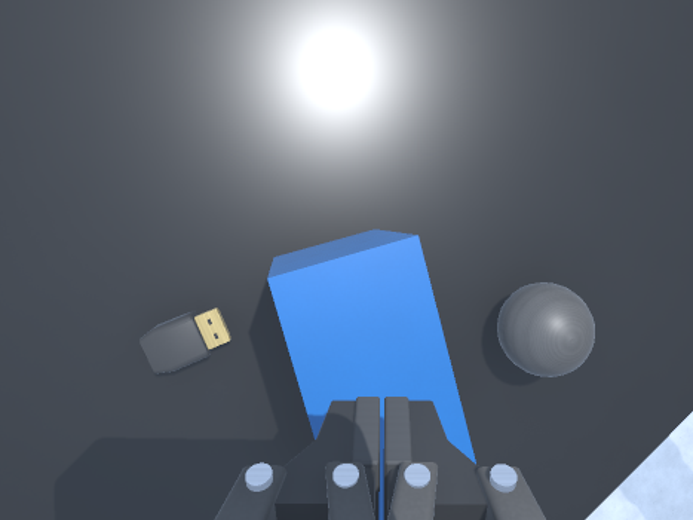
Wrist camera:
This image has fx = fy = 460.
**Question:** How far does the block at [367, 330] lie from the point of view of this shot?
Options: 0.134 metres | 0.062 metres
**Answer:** 0.134 metres

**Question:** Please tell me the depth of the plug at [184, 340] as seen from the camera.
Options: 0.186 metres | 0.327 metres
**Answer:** 0.186 metres

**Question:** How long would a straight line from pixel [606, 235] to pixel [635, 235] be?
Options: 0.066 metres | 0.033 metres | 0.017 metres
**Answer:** 0.017 metres

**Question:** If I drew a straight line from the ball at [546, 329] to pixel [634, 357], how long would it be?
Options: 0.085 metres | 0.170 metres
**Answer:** 0.085 metres

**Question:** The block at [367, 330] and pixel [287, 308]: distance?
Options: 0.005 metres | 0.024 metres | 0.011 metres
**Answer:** 0.024 metres

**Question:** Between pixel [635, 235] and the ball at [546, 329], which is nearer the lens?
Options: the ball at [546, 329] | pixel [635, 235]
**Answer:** the ball at [546, 329]

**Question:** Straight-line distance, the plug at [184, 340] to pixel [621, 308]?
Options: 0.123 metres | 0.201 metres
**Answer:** 0.201 metres

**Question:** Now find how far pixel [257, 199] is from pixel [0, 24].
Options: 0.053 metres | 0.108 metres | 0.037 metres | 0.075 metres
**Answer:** 0.108 metres

